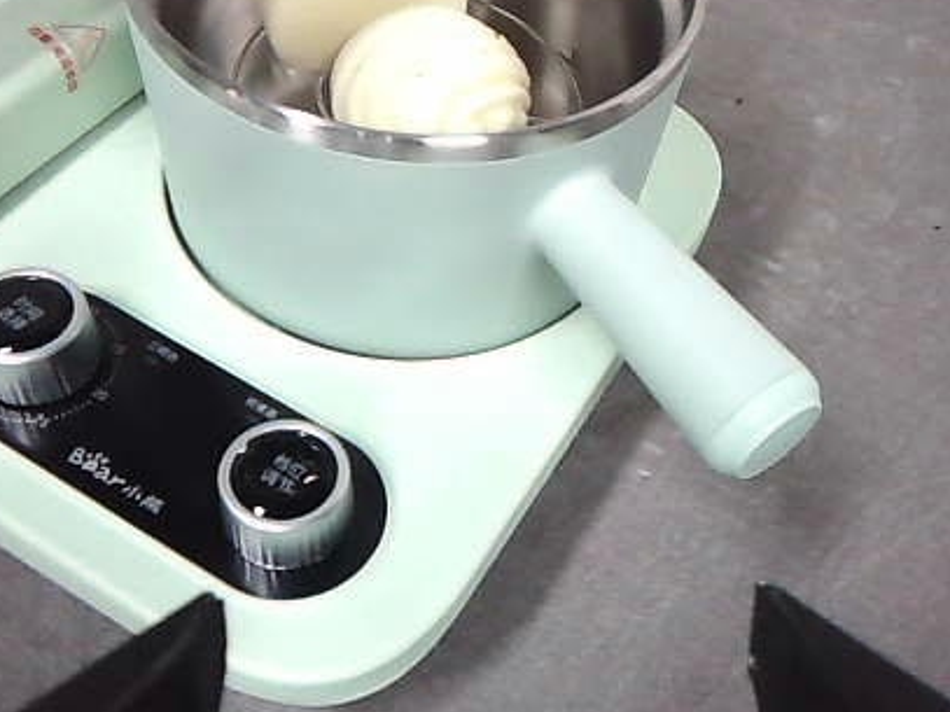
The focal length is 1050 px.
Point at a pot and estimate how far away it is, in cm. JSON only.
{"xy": [372, 241], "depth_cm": 26.7}
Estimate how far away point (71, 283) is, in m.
0.285
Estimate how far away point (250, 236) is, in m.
0.282
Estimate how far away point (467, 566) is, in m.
0.273
